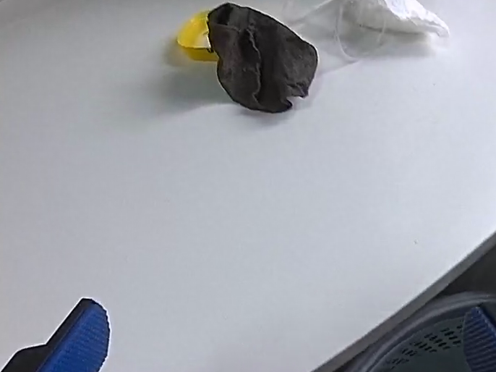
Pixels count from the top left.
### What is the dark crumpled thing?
It looks like a crumpled piece of dark cloth.

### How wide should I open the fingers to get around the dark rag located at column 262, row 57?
About 8.9 cm.

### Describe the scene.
A mostly bare white surface fills the view, with a few crumpled items gathered near its far side: a dark one, something yellow, and a white one with thin clear loops. Blue gripper fingers show at the lower corners. A grey perforated container sits past the surface's edge at the lower right.

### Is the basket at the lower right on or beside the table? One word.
Beside

